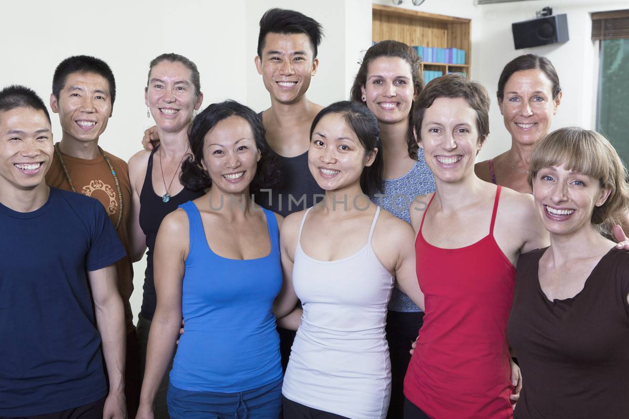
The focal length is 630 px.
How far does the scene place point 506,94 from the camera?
2518mm

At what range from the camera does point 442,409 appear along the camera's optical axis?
1.77m

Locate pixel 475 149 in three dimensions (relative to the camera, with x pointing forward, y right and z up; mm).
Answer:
(1867, 478, 177)

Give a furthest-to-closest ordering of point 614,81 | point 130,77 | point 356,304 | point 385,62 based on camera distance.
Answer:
point 614,81 → point 130,77 → point 385,62 → point 356,304

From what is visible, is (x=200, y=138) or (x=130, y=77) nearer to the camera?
(x=200, y=138)

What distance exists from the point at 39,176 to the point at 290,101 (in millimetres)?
1070

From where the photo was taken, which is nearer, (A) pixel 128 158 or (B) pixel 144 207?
(B) pixel 144 207

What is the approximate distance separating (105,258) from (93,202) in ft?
0.64

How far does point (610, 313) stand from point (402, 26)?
6296 millimetres

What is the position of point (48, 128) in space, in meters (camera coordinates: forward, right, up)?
(2.00, -0.84, 0.26)

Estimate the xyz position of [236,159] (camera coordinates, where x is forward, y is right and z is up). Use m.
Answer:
(2.09, -0.26, 0.17)

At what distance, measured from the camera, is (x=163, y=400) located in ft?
8.46

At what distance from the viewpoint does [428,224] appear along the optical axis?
1.92 meters

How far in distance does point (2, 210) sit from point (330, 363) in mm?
1092

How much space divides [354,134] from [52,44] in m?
2.84

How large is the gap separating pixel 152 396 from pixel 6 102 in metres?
1.04

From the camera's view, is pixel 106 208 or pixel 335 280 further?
pixel 106 208

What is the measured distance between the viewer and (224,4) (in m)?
5.36

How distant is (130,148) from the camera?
461 cm

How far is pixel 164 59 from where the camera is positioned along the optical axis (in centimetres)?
258

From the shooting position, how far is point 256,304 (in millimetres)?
1997

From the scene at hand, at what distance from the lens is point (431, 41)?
7.77 m

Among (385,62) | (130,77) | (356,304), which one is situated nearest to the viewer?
(356,304)
